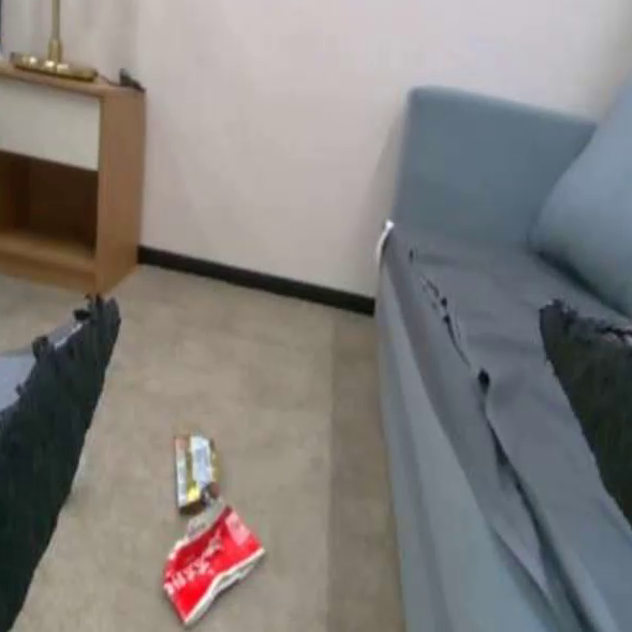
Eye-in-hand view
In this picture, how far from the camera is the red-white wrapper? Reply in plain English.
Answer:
The z-distance from the camera to the red-white wrapper is 30.8 in.
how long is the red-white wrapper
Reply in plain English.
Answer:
The object referred to as the red-white wrapper is roughly 5.9 in long.
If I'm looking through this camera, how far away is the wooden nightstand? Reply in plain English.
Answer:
The wooden nightstand sits 55.6 in from the camera.
